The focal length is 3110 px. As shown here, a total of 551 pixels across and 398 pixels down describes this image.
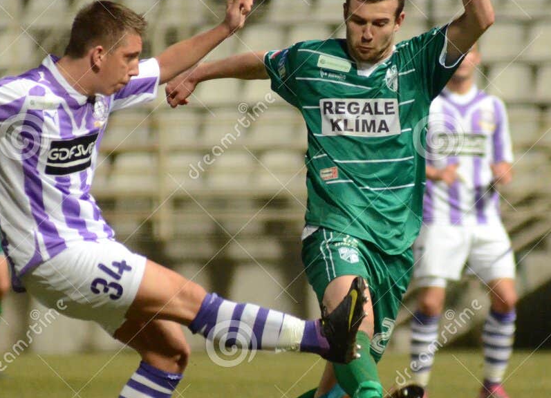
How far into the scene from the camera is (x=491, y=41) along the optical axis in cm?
3095

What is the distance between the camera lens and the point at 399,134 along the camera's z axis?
950cm

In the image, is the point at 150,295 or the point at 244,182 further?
the point at 244,182

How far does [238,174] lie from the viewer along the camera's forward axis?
29.6 metres

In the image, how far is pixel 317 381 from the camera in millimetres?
20074

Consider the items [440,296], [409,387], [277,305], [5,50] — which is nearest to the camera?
[409,387]

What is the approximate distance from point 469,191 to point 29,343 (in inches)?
411

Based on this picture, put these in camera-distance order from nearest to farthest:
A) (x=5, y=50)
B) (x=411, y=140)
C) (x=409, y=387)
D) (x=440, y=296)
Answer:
(x=409, y=387) → (x=411, y=140) → (x=440, y=296) → (x=5, y=50)

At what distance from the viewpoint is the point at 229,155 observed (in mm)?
29871

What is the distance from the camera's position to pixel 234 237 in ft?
89.1

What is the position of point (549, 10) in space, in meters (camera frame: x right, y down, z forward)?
(2.75, -1.88, 31.09)

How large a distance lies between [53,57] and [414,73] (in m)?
1.18

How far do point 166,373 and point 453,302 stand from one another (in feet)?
57.7

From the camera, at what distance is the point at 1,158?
29.0 feet

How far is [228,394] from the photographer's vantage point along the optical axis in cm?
1813

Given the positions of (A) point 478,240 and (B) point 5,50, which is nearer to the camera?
(A) point 478,240

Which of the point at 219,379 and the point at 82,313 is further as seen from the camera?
the point at 219,379

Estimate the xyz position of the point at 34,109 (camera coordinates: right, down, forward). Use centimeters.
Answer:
(-68, -25, 876)

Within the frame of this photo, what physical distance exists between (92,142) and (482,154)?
8159 mm

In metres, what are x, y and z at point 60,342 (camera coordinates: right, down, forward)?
(-1.88, 1.25, 27.16)

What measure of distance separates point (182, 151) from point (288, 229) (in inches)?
64.6

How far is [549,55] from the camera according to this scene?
101 ft

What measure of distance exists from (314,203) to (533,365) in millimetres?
13550
